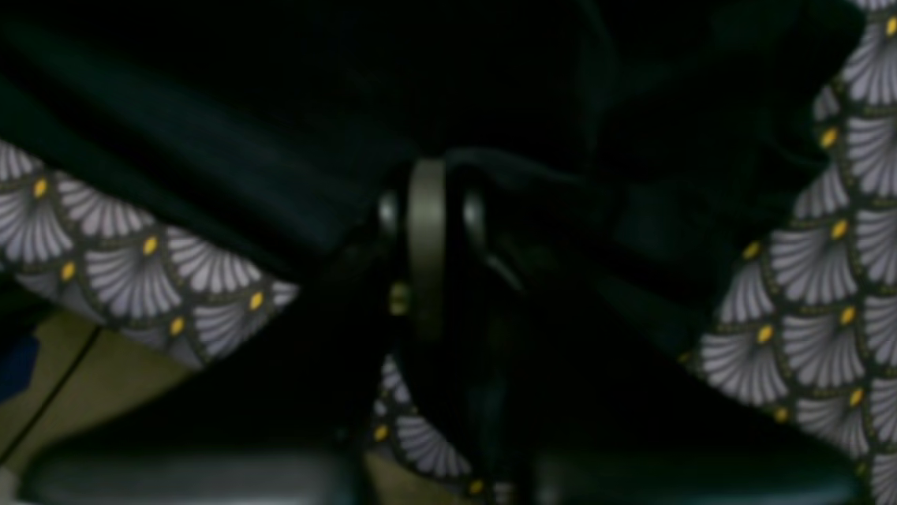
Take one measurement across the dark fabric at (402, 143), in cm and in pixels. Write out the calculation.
True span ≈ 24.1 cm
Opposite edges: (14, 143), (816, 143)
Span in pixels = 816 − 14 = 802 px
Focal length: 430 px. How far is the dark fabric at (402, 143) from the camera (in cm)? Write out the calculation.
Distance from the camera = focal length × true span ÷ span in pixels = 430 × 24.1 ÷ 802 = 12.9 cm
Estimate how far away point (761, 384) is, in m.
0.14
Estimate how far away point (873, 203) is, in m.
0.13
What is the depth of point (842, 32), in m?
0.12
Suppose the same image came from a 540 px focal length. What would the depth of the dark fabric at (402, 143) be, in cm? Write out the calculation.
Distance from the camera = focal length × true span ÷ span in pixels = 540 × 24.1 ÷ 802 = 16.2 cm
